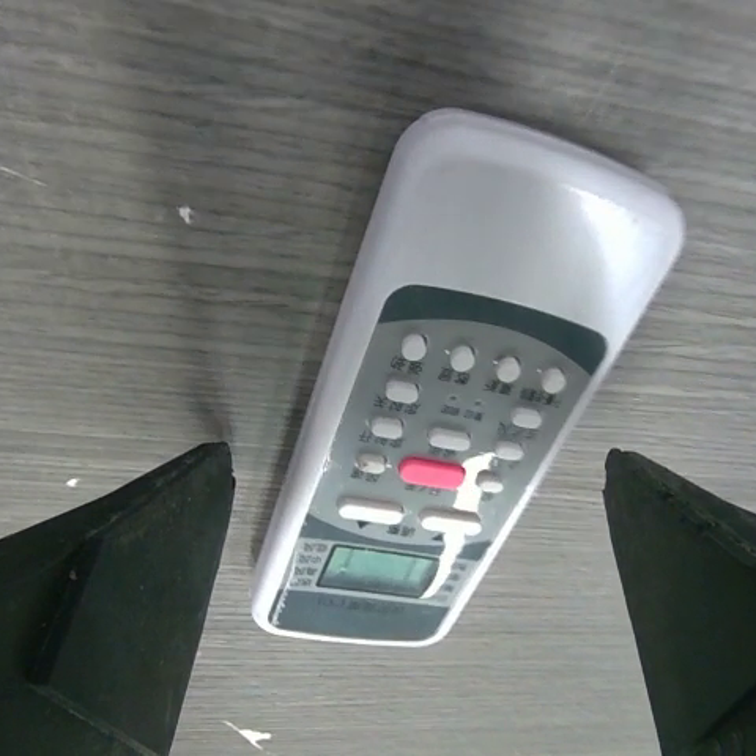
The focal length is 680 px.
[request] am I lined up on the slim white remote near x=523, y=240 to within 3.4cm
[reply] No.
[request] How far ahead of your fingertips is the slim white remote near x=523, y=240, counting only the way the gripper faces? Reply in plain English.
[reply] In the gripper's forward direction, the gap from the tips to the slim white remote near x=523, y=240 measures 0.4in.
